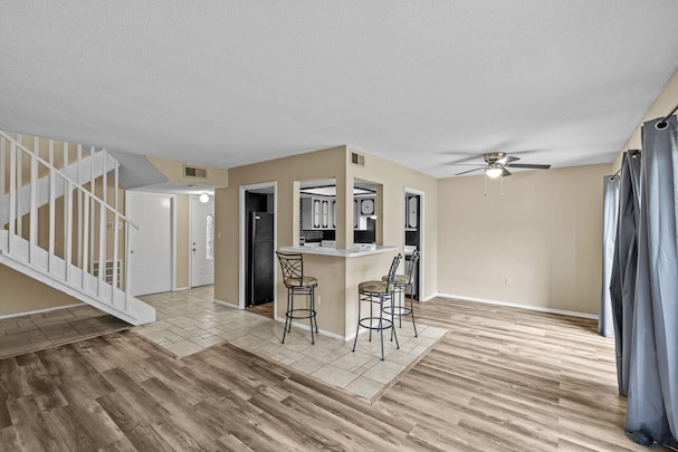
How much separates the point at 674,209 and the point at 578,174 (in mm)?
3657

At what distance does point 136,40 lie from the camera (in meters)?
1.72

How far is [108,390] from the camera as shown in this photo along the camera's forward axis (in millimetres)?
2694

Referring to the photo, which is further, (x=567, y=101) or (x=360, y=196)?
(x=360, y=196)

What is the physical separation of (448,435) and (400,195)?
350 centimetres

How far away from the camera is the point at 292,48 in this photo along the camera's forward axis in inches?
70.1

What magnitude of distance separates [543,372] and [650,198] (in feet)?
6.52

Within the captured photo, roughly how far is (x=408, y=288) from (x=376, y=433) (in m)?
4.33

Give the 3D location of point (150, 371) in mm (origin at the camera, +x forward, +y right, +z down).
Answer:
(3049, -1869, 1440)

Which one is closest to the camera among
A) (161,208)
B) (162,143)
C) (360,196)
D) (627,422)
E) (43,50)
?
(43,50)

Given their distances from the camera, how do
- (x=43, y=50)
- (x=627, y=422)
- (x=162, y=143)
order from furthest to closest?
1. (x=162, y=143)
2. (x=627, y=422)
3. (x=43, y=50)

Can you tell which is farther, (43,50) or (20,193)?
(20,193)

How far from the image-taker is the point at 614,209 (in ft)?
12.9

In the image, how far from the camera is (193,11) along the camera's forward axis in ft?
4.86

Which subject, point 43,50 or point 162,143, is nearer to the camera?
point 43,50

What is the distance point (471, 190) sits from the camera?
235 inches

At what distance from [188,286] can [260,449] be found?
5.67 m

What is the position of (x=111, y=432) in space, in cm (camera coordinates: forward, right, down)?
(216, -160, 145)

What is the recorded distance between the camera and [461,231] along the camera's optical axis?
608 cm

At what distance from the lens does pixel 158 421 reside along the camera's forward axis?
2.28 metres

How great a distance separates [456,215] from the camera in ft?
20.1

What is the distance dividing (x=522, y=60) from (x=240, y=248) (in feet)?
15.1

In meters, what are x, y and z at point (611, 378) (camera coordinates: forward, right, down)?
(2.97, 2.64, 1.48)
